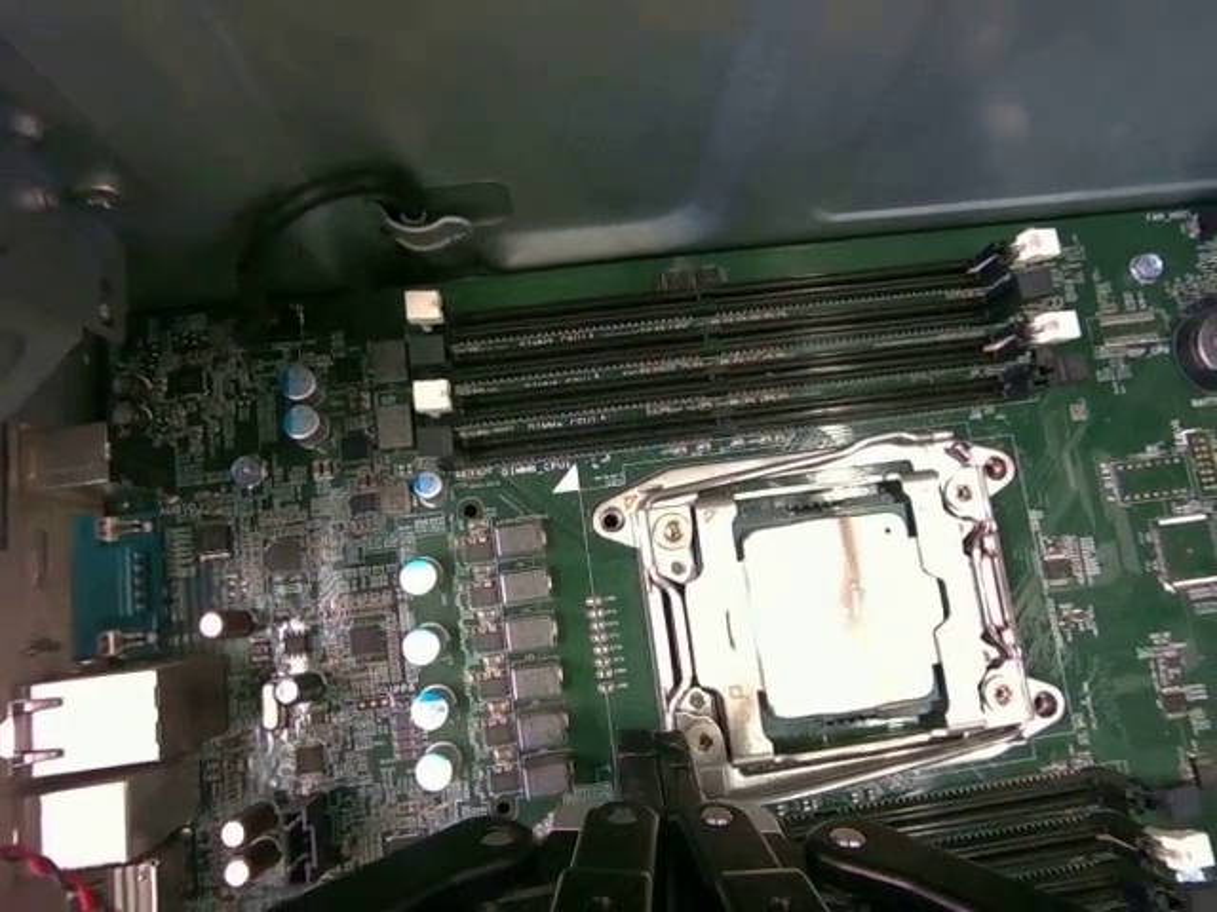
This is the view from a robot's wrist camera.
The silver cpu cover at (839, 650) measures 8 cm across.
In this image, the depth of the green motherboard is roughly 17 cm.
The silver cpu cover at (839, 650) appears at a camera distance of 17 cm.
